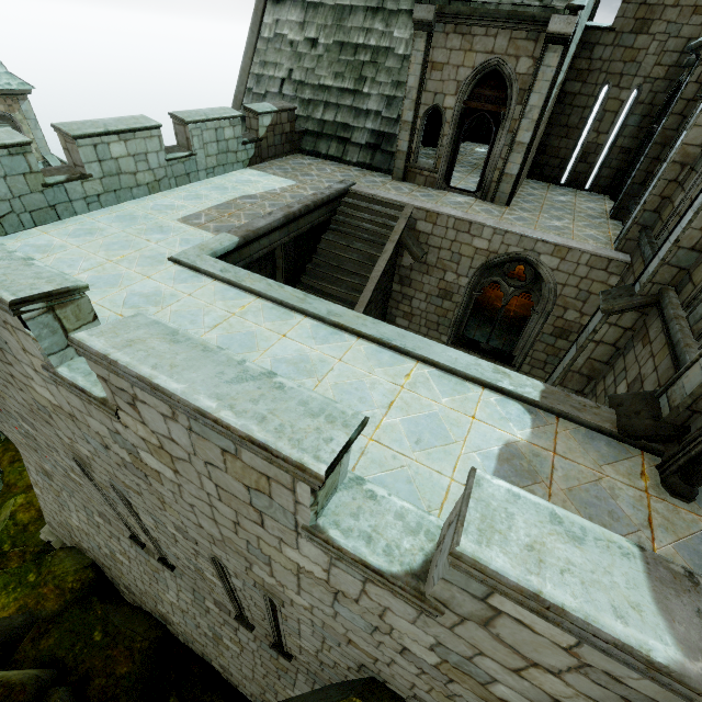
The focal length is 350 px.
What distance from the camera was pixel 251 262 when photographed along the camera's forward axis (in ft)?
30.9

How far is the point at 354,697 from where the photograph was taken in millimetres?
4129

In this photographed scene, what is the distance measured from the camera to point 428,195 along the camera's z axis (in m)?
12.2

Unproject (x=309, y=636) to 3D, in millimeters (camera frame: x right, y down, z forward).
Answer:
(-603, 4191, 5148)

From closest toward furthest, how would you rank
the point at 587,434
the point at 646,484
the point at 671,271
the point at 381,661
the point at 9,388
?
the point at 381,661, the point at 646,484, the point at 587,434, the point at 9,388, the point at 671,271

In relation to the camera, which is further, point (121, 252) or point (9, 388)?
point (121, 252)

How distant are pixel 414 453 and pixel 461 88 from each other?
11718 mm

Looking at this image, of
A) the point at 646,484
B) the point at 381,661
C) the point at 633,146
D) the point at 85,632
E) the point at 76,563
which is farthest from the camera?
the point at 633,146

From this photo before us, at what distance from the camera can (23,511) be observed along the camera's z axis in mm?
13688

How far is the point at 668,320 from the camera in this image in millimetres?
6004

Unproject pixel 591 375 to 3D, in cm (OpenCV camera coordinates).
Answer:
(578, 59, 842)

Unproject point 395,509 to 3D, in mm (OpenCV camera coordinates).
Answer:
(373, 1330, 2945)

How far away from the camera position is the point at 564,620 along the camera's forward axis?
172 cm

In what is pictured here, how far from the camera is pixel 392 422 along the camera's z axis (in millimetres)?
4684

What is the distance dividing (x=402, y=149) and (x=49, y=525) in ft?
59.7

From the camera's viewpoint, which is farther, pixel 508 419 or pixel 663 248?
pixel 663 248

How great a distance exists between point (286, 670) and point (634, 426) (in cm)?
846

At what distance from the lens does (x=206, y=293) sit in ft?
21.5

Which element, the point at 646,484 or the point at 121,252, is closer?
the point at 646,484

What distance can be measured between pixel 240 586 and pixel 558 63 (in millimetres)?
14278

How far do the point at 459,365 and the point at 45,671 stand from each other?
43.5 ft

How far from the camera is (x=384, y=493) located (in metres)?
3.06

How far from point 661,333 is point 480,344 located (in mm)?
7081
